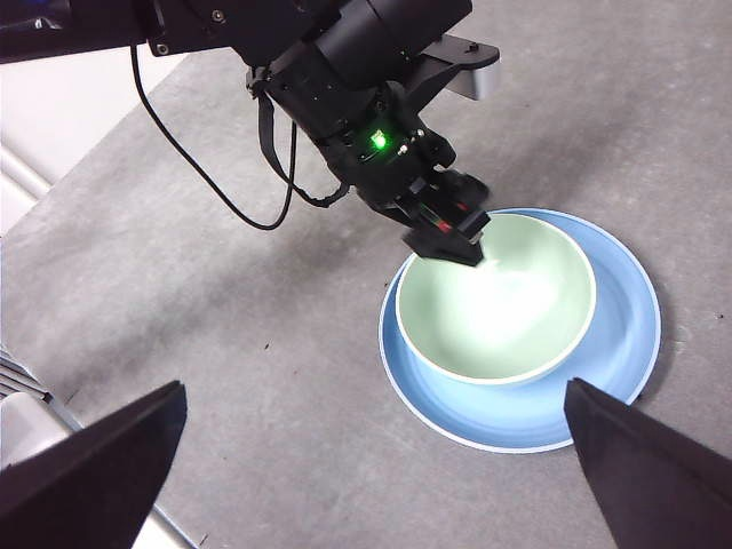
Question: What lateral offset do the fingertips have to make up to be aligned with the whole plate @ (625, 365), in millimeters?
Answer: right by 172 millimeters

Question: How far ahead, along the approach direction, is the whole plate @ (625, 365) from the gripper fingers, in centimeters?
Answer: approximately 20.5 centimeters

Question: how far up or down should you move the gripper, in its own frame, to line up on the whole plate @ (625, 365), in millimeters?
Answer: down by 117 millimeters

